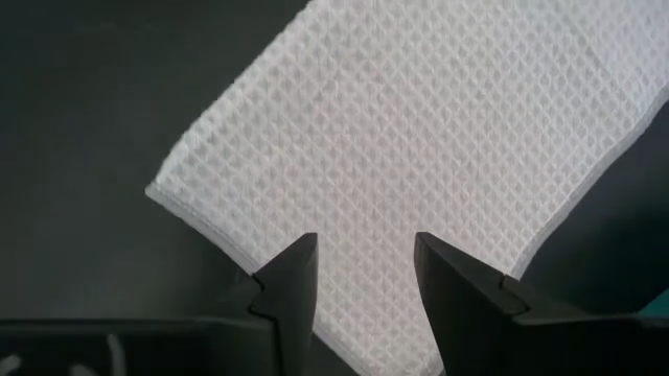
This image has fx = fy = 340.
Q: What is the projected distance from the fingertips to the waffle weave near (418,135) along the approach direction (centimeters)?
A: 8cm
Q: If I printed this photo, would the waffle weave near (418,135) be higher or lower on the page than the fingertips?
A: higher
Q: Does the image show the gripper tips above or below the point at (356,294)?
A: above
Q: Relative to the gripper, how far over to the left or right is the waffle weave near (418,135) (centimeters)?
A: 3cm right
